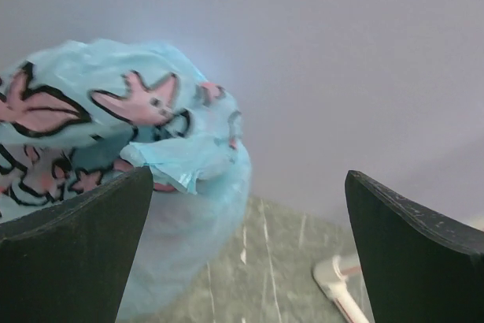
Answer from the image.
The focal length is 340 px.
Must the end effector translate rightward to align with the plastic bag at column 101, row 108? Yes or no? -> no
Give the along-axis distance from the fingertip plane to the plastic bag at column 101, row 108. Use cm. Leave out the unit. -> 5.9
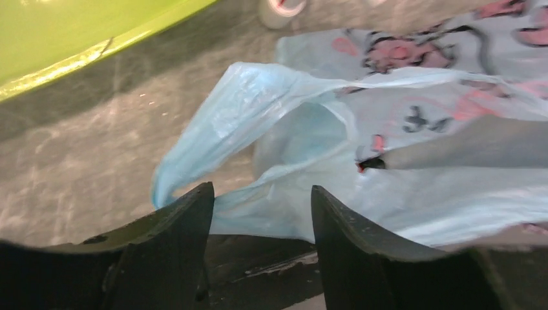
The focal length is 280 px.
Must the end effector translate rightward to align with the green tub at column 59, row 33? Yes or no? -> no
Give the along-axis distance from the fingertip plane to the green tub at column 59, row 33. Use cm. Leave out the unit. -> 14.8
